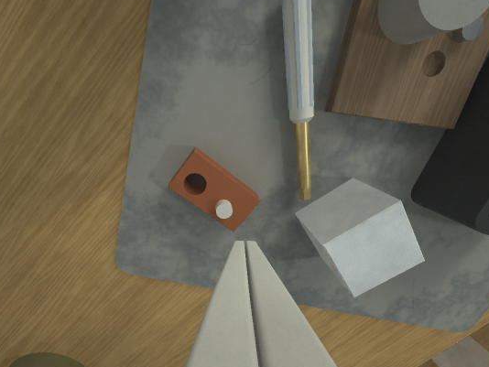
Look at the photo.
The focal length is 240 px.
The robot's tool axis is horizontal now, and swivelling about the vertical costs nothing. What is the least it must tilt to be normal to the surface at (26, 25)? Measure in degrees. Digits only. 90
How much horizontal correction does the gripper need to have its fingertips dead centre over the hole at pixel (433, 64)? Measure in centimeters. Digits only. 17
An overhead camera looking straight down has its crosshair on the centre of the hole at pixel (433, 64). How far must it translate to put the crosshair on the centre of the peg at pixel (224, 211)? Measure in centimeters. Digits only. 17
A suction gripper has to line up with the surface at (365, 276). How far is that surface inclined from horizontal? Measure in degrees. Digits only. 0
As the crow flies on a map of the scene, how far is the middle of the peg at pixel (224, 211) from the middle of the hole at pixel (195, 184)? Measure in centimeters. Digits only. 3
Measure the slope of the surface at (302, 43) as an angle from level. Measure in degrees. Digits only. 7
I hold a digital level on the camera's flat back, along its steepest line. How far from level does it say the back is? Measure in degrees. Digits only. 19
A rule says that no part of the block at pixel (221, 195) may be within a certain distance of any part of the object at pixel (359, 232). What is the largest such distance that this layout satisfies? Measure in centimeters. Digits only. 4
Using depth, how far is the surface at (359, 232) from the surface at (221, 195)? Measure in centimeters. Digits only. 10
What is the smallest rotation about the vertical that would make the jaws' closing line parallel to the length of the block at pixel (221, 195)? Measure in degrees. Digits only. 38
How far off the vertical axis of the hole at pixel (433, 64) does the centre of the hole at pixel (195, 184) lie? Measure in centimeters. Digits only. 18
